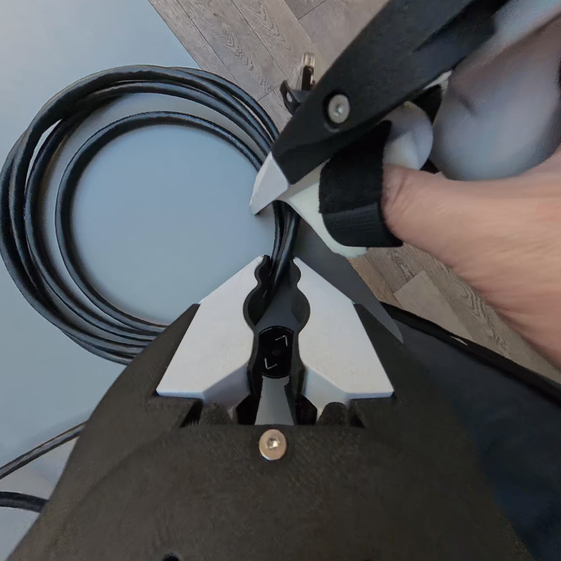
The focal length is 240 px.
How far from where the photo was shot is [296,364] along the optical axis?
7.3cm

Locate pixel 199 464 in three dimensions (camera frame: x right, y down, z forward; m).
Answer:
(-0.016, 0.037, 0.047)

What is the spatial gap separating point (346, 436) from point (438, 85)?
0.385 feet

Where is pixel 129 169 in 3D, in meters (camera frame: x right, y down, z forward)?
(-0.094, -0.070, 0.147)

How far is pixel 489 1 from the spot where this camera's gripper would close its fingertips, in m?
0.123

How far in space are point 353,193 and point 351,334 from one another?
1.89 inches

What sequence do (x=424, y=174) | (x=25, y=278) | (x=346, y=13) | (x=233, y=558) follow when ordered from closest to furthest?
1. (x=233, y=558)
2. (x=424, y=174)
3. (x=25, y=278)
4. (x=346, y=13)

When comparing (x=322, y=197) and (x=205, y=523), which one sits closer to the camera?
(x=205, y=523)

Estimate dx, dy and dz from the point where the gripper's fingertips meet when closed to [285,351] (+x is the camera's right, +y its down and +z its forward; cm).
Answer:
(0.4, 6.2, 0.5)

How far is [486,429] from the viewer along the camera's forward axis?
183 mm

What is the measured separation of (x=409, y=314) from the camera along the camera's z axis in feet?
0.719

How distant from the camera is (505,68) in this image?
0.191ft

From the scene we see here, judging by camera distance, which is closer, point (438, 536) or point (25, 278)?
point (438, 536)

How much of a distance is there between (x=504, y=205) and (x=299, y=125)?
60mm

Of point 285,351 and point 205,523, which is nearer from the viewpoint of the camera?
point 205,523

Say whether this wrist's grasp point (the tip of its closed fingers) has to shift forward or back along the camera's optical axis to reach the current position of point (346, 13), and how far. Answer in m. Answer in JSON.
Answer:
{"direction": "forward", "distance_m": 0.754}

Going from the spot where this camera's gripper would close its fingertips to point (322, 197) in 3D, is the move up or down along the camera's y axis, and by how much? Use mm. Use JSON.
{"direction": "up", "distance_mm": 17}

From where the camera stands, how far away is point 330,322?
0.086 metres

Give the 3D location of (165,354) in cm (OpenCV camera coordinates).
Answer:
(-3.7, 2.4, 7.5)

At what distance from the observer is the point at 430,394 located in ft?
0.207

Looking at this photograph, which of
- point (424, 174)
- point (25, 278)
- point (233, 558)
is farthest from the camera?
point (25, 278)

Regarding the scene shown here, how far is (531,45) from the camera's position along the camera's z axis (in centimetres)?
5.4

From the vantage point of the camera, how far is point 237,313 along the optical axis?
3.59 inches

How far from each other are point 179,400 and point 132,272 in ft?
0.378

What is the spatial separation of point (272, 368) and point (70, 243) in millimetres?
148

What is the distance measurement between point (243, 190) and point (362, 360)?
0.126 meters

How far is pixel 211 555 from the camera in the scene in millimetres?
37
